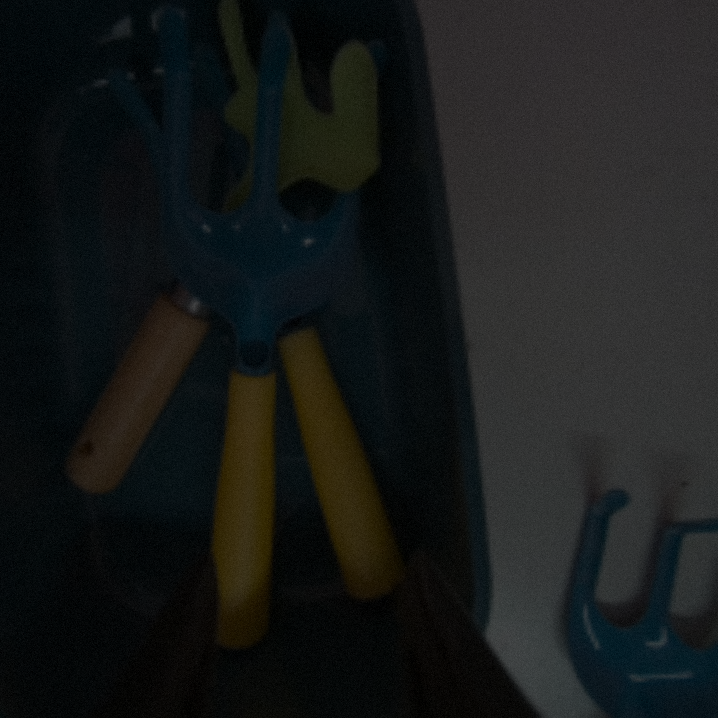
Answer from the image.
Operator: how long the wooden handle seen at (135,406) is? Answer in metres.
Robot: 0.079 m
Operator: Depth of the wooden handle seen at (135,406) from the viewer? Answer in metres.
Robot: 0.189 m
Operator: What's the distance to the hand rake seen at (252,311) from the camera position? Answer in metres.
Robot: 0.167 m
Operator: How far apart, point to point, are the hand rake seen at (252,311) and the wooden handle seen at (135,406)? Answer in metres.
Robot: 0.064 m
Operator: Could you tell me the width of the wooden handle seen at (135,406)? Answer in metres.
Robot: 0.024 m
